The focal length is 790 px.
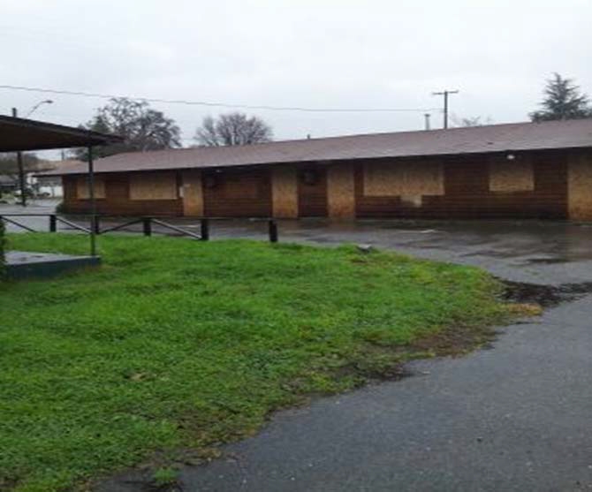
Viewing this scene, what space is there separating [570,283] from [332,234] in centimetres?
1179

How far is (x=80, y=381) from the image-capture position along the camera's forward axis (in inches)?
237

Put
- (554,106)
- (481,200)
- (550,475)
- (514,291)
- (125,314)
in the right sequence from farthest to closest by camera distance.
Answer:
1. (554,106)
2. (481,200)
3. (514,291)
4. (125,314)
5. (550,475)

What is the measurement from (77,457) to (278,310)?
433 cm

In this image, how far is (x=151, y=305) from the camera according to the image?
348 inches

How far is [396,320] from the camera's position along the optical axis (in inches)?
334

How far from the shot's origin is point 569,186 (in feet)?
83.1

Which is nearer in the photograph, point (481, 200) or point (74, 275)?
point (74, 275)

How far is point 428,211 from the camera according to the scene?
28.4 m

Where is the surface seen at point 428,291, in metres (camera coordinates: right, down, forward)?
(1.76, 0.61, 10.39)

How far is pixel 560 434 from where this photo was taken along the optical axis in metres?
4.89

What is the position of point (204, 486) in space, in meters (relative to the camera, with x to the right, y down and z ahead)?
(-0.49, 1.29, 4.21)

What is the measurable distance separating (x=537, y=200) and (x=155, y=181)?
18.3 meters

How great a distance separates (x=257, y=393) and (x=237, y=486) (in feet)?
5.41

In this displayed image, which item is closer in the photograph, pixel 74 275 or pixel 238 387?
pixel 238 387

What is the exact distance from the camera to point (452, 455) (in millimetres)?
4582

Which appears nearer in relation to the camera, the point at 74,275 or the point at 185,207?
the point at 74,275

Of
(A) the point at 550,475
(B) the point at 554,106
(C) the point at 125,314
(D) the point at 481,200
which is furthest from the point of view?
(B) the point at 554,106

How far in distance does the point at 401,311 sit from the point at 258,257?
188 inches

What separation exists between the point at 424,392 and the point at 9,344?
3.76 meters

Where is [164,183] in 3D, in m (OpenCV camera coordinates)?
(-6.12, -2.93, 36.66)

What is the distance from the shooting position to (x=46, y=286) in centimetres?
1086

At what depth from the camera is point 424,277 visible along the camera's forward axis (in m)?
11.8
